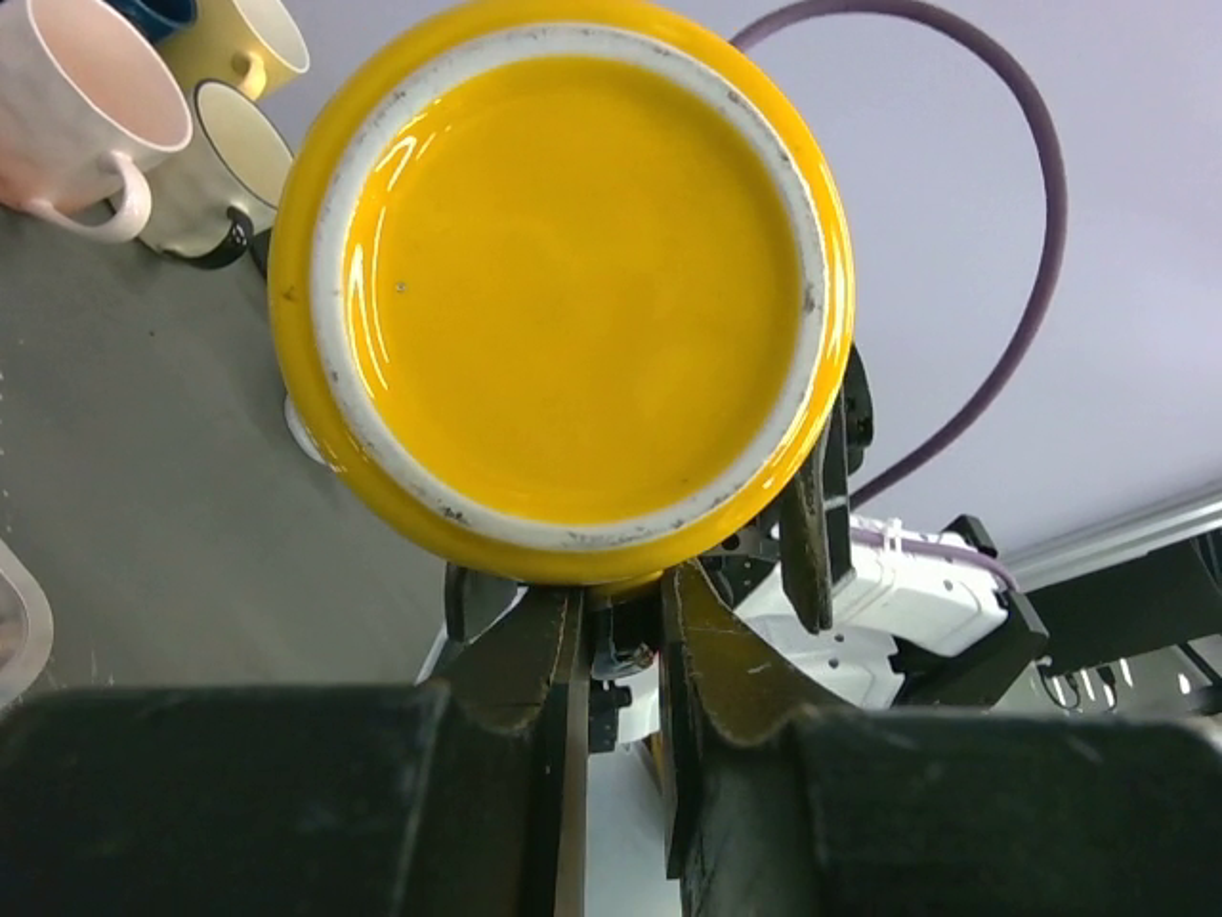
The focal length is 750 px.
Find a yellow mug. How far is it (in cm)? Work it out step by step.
Location: (562, 266)
Edge pixels: (270, 292), (852, 292)
Apparent size = 852 − 270 = 582 px
Physical size ≈ 7.9 cm
Distance from the camera = focal length × physical size / apparent size = 750 × 7.9 / 582 = 10.2 cm
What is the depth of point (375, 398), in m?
0.100
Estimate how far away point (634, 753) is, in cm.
88.8
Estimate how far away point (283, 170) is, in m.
0.502
